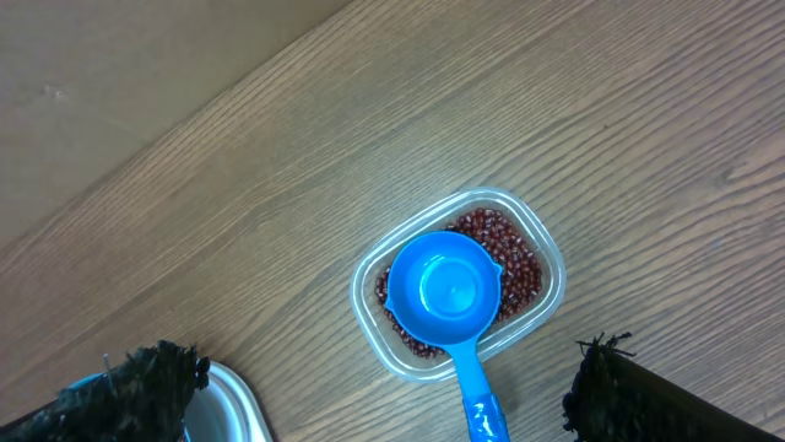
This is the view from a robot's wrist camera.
<question>How far ahead of your fingertips is the bowl @ (415, 368), counting only the way the gripper faces?</question>
<answer>It's 15.7 cm.</answer>
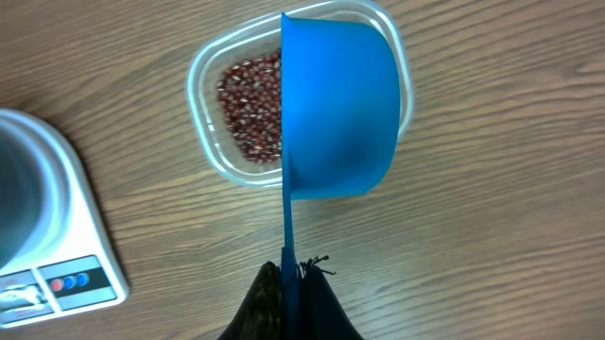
<question>How far ahead of your fingertips is the bowl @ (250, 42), counting only the way the gripper faces?</question>
<answer>It's 16.9 cm.</answer>
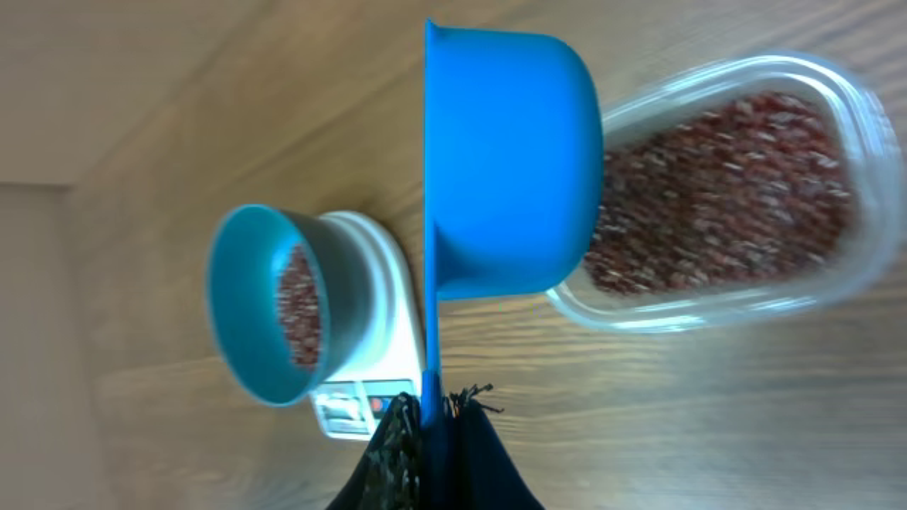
<question>How far ahead of your fingertips is the white scale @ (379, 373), counting only the way the gripper faces?</question>
<answer>It's 26.3 cm.</answer>
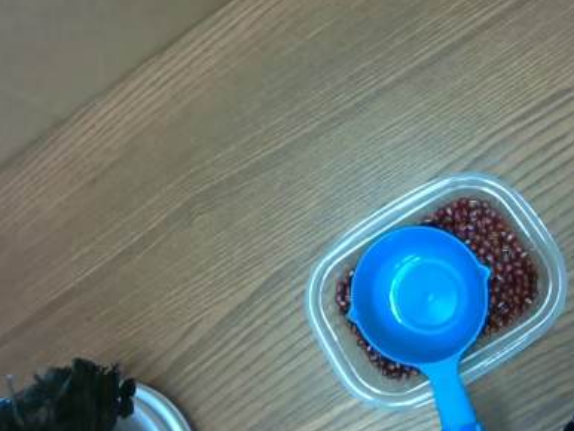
<question>How far ahead of your fingertips is the small blue scoop, counting only the way the gripper faces?</question>
<answer>It's 20.6 cm.</answer>
